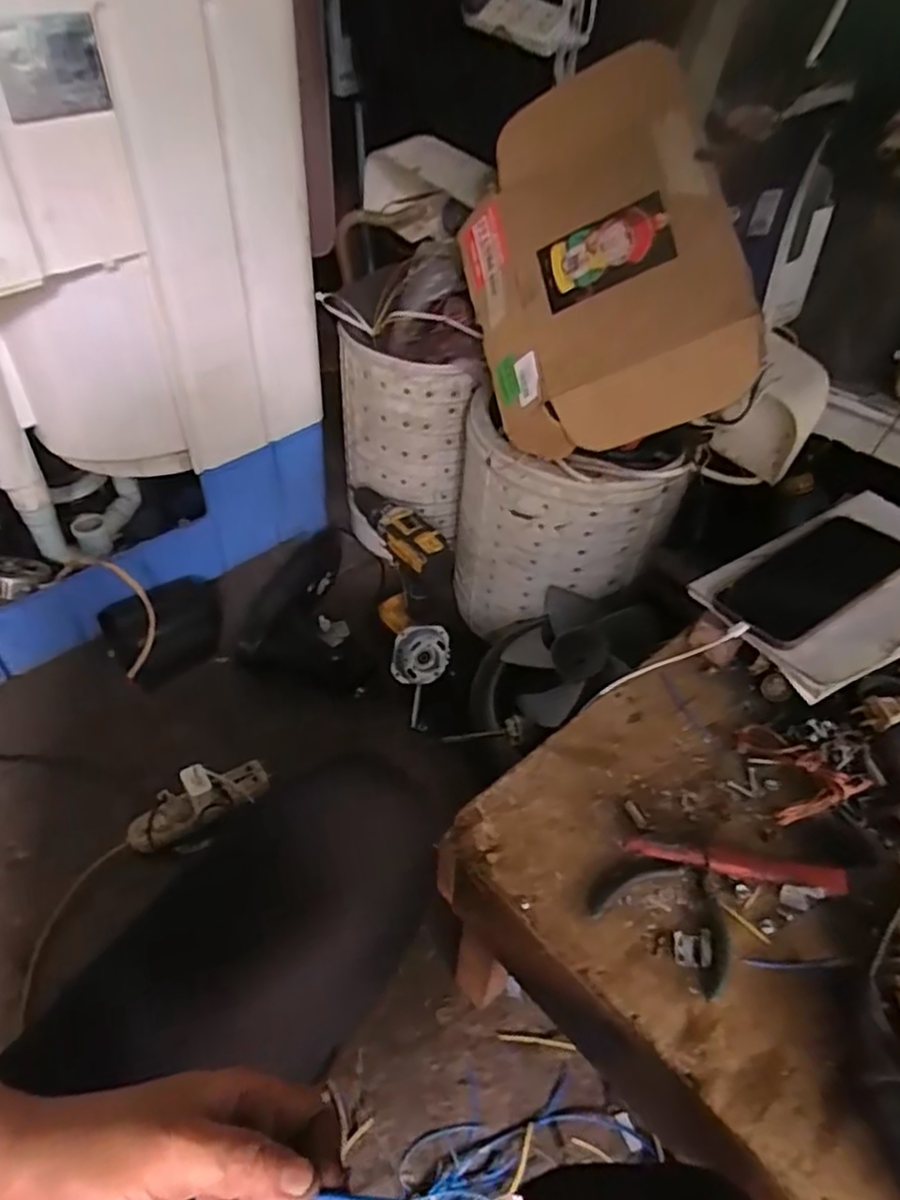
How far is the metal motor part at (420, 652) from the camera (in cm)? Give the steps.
Endpoints: (420, 625), (420, 686)
Physical size ≈ 8.5 cm
Apparent size = 686 - 625 = 61 px
Focal length ≈ 680 px
Distance from the camera = focal length · physical size / apparent size = 680 · 8.5 / 61 = 94.8 cm
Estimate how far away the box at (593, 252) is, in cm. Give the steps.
Endpoints: (541, 96), (655, 435)
Physical size ≈ 37.2 cm
Apparent size = √((655 - 541)² + (435 - 96)²) = 358 px
Distance from the camera = focal length · physical size / apparent size = 680 · 37.2 / 358 = 70.7 cm
